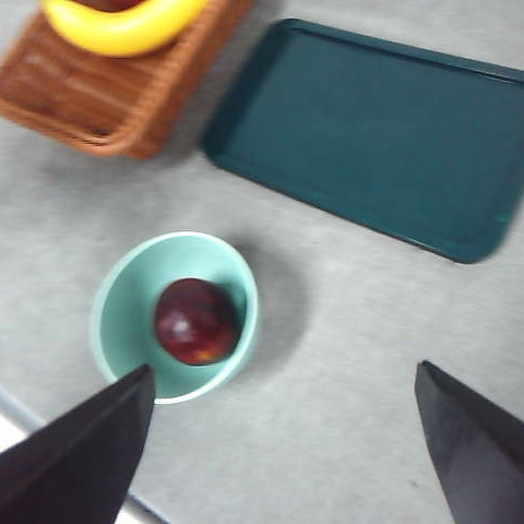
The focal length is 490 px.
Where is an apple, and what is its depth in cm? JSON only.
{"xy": [197, 326], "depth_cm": 33.0}
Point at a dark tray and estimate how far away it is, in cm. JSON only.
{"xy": [413, 142], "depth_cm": 39.2}
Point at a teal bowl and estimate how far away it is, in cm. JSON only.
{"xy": [124, 343], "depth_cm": 35.6}
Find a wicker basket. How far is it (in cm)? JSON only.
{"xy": [105, 106], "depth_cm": 48.5}
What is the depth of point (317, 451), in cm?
33.3
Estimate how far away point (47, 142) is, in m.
0.503
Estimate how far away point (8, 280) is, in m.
0.453
